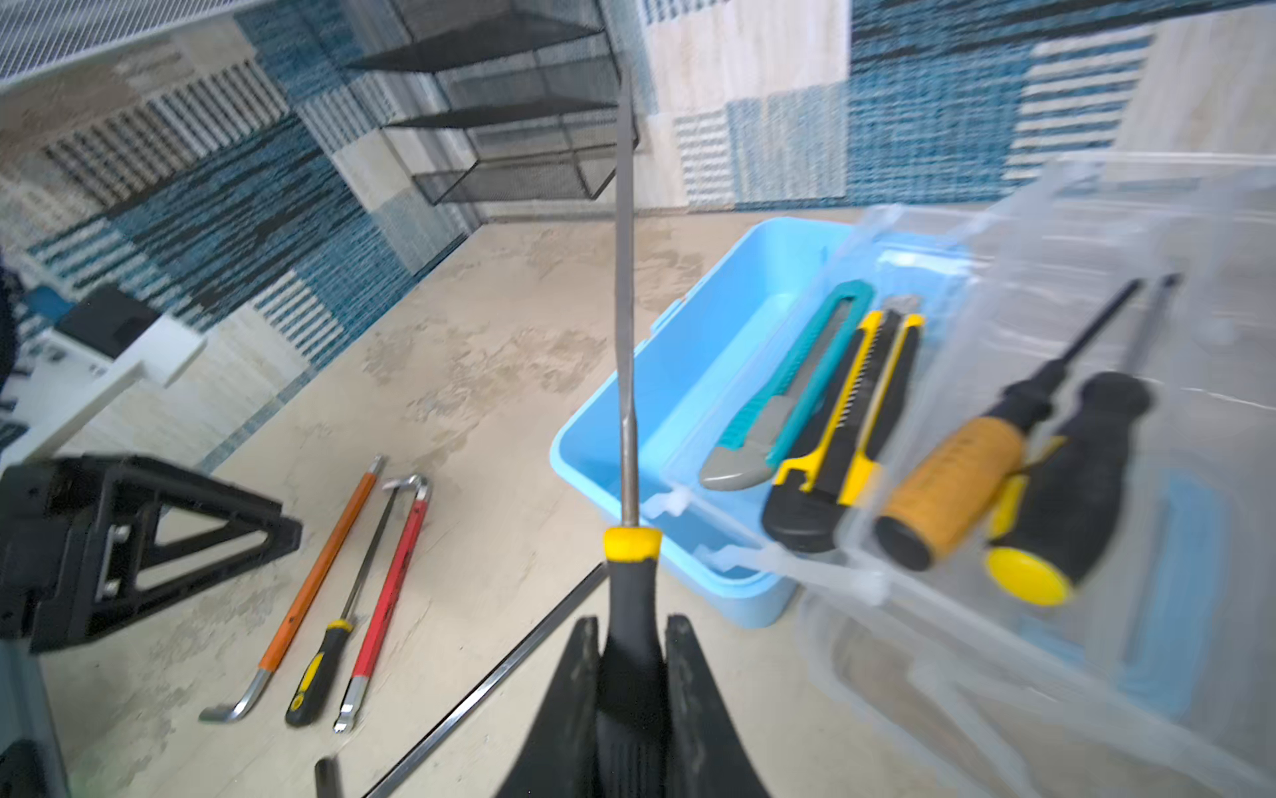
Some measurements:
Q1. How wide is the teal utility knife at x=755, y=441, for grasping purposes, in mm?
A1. 28 mm.

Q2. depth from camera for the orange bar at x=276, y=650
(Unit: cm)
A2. 32.9 cm.

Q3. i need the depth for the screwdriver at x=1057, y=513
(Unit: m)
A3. 0.120 m.

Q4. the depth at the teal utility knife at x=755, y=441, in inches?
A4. 8.6 in.

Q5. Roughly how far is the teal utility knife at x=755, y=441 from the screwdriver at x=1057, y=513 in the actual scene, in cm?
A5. 11.2 cm.

